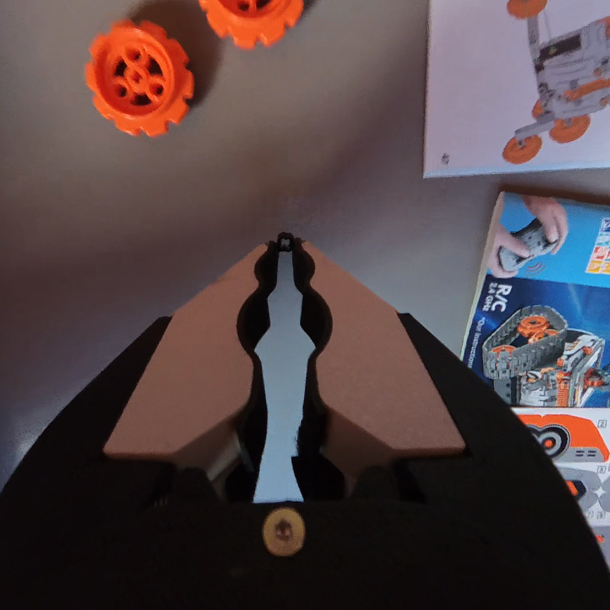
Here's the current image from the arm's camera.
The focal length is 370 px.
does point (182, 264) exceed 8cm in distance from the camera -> Yes.
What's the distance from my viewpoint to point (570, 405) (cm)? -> 19.8cm.
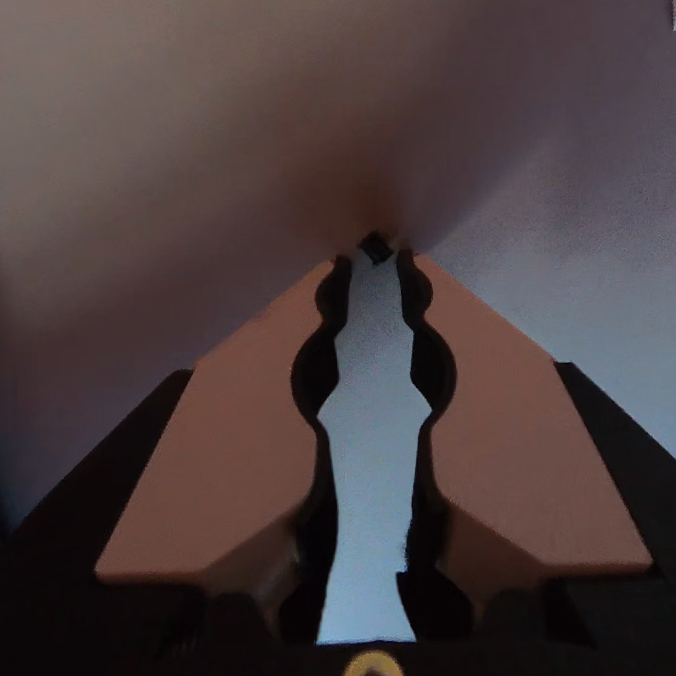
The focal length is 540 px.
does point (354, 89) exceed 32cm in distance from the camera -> No.
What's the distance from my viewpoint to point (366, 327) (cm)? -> 16.1cm.
